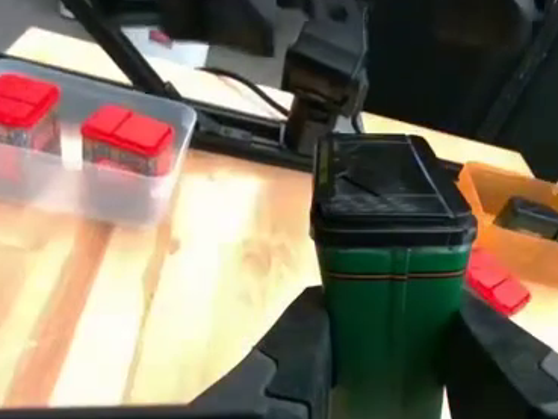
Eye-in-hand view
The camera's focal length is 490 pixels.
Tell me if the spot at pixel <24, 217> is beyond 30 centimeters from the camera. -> Yep
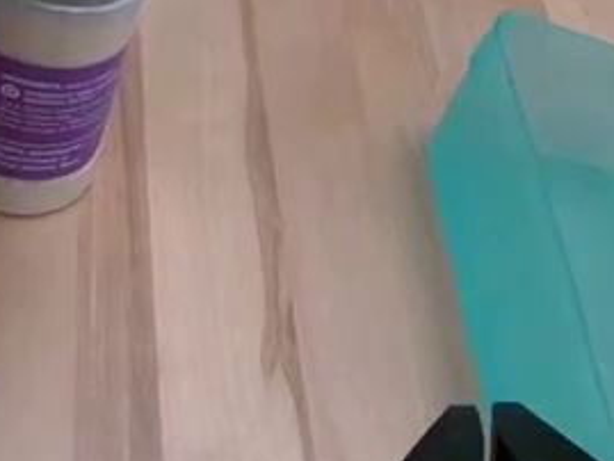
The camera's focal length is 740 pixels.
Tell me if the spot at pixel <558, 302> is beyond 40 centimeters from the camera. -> Nope
